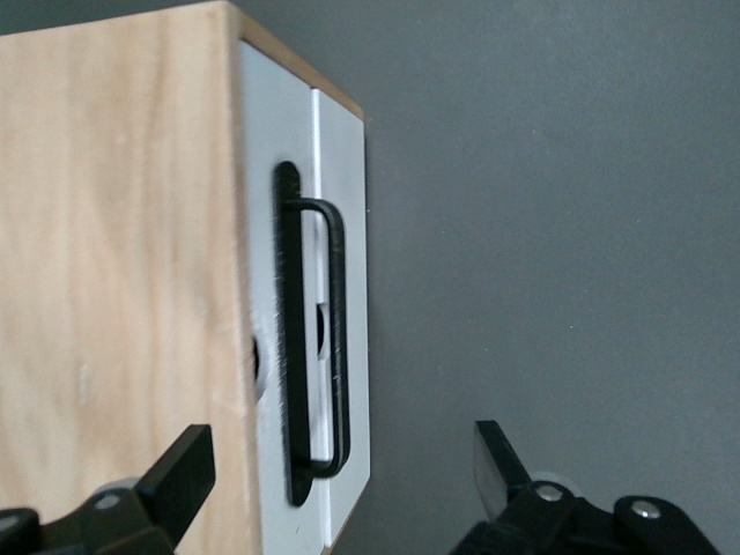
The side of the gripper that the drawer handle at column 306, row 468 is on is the left.
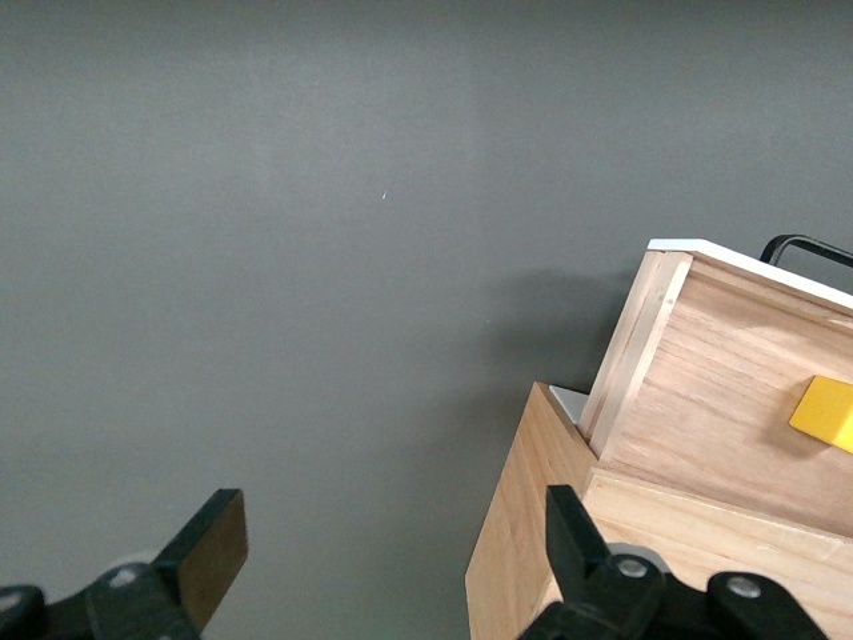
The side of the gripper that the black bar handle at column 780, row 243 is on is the right.
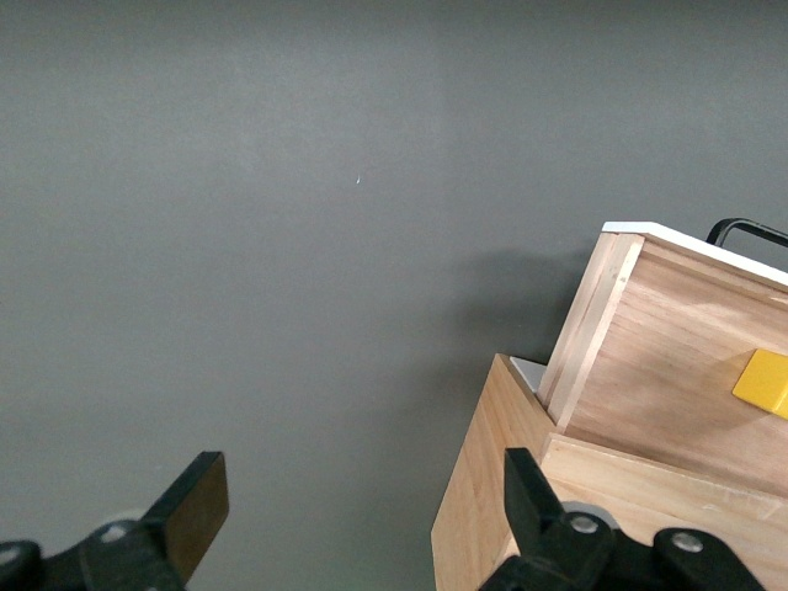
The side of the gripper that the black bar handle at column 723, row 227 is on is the right.
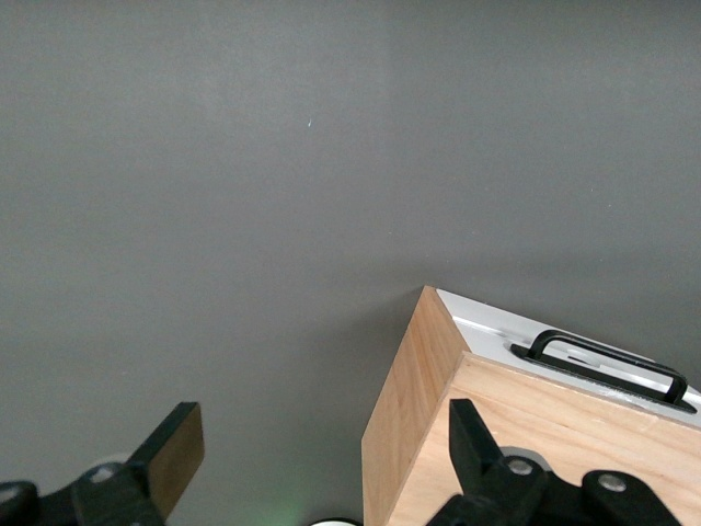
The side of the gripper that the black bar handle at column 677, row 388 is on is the right.
